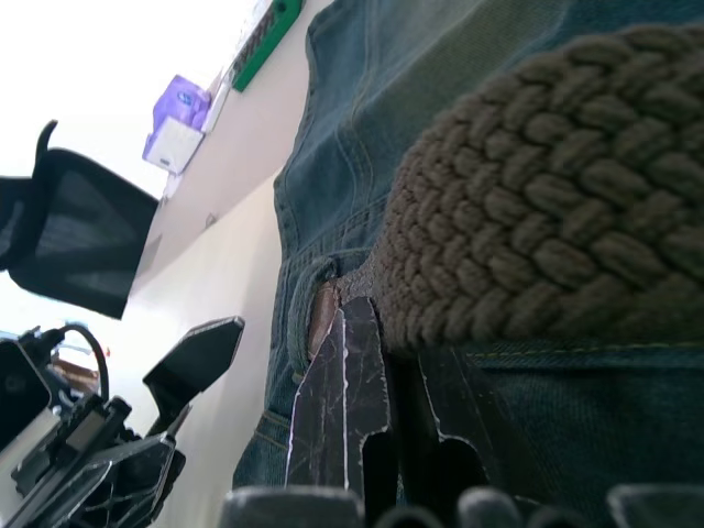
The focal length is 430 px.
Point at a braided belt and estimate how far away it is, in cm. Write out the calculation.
Pixel: (528, 220)
Edges: (534, 56), (544, 336)
Apparent size = √((544 - 534)² + (336 - 56)²) = 280 px
Actual size ≈ 4.0 cm
Depth = focal length · actual size / apparent size = 430 · 4.0 / 280 = 6.1 cm
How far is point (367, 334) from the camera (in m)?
0.07
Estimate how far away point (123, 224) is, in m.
0.99
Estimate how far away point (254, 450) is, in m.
0.20
